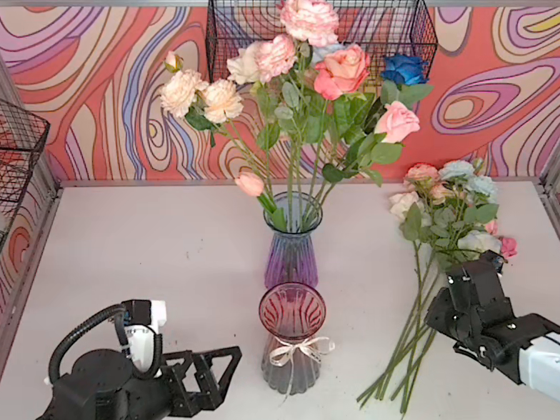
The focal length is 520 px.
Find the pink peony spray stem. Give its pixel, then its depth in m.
(304, 20), 0.660 m
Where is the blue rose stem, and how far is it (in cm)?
(404, 79), 79.4 cm
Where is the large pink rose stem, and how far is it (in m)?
(338, 80), 0.735 m
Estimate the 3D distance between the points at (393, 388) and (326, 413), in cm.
12.7
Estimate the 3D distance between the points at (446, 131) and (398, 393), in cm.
61.2
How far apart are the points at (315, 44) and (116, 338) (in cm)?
43.9
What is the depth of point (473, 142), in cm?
121.3
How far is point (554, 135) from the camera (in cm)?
120.4
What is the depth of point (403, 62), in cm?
79.1
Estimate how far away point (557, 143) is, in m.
1.224
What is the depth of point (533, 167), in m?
1.287
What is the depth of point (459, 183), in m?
1.167
